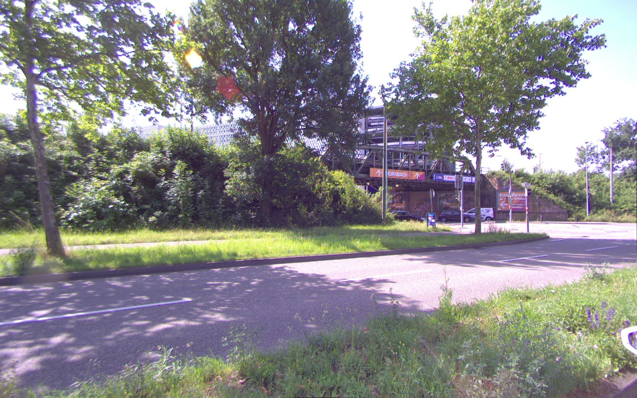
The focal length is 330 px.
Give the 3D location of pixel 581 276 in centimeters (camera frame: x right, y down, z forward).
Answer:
(459, 128, 576)

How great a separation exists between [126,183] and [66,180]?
10.5 feet

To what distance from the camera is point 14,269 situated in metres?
6.88

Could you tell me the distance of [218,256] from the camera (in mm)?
8985

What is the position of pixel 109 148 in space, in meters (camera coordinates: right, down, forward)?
(-14.42, -3.49, 22.28)

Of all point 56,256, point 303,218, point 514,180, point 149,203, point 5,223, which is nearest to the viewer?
point 56,256

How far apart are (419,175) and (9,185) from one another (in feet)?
126

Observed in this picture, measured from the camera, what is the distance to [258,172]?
19459 mm

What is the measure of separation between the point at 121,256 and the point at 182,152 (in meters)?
17.3

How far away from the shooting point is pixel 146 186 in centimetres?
2087

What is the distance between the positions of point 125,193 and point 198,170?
15.7ft

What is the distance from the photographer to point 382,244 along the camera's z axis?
40.0 ft

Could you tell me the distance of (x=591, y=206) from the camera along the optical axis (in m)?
44.5

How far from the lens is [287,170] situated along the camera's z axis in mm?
21870

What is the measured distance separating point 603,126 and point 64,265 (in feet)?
274

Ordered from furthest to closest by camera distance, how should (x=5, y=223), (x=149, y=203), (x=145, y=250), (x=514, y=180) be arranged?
(x=514, y=180)
(x=149, y=203)
(x=5, y=223)
(x=145, y=250)

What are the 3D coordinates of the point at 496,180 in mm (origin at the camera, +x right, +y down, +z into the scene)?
(25503, -2938, 47573)

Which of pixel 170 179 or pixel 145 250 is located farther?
pixel 170 179

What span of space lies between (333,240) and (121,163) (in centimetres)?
1543

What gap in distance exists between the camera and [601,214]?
142 feet

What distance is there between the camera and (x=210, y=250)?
9675 mm

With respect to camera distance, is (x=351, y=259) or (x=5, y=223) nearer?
(x=351, y=259)

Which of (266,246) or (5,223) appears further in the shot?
(5,223)
